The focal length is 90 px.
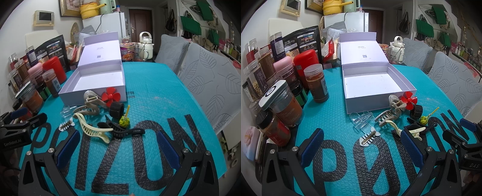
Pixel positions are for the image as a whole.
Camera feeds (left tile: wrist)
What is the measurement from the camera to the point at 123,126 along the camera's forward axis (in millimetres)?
210

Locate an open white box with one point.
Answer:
(66, 91)

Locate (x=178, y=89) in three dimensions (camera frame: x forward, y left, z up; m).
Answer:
(0.302, -0.231, 0.054)

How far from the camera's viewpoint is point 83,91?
259mm

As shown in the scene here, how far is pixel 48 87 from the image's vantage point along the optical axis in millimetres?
308

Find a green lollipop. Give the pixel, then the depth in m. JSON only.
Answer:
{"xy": [124, 120], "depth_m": 0.205}

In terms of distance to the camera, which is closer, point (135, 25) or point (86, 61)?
point (86, 61)

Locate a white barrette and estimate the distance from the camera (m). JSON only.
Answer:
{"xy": [66, 125], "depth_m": 0.233}

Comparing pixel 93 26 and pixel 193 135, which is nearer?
pixel 193 135

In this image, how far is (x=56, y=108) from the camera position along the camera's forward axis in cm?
29.8

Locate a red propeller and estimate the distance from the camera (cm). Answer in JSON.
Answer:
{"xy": [111, 96], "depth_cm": 24.3}

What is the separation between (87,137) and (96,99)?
0.099 meters

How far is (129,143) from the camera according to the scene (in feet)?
0.631

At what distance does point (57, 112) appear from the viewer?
28.0 centimetres

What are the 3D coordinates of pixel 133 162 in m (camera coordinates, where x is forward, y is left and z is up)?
(0.160, -0.031, -0.120)

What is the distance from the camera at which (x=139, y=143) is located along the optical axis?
18.8cm

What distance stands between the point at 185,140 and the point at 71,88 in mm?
431

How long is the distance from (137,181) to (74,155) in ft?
0.489

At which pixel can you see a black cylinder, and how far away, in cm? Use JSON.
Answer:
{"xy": [116, 109], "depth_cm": 21.8}

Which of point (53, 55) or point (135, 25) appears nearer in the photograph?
point (53, 55)

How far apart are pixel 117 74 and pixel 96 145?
0.321 m

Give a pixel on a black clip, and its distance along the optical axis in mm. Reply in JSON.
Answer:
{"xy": [123, 131], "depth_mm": 202}

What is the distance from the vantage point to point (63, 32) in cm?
57.2
